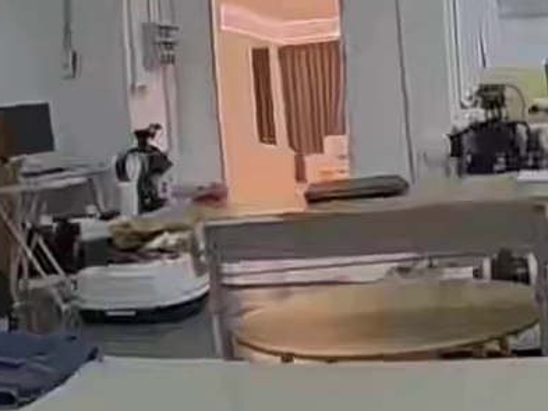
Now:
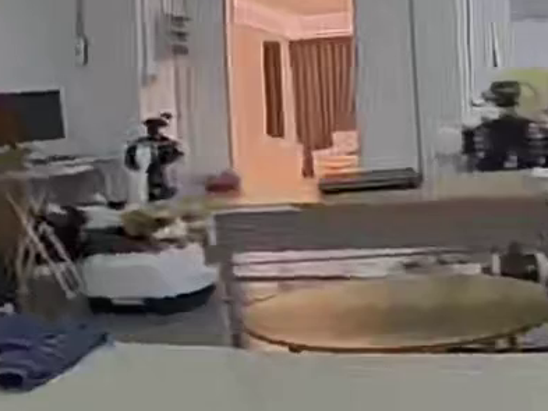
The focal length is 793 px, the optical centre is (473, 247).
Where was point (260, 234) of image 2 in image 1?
[250, 244]
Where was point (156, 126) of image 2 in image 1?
[146, 136]
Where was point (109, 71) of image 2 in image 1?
[97, 83]
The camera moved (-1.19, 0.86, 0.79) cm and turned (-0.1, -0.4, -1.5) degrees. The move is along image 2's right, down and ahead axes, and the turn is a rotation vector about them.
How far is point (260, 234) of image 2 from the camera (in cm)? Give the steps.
In image 1: (250, 244)
Lens distortion: too large to triangulate
Depth by eye ≈ 162.1 cm
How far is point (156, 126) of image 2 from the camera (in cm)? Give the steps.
In image 1: (146, 136)
Lens distortion: too large to triangulate
Depth by eye ≈ 373.2 cm
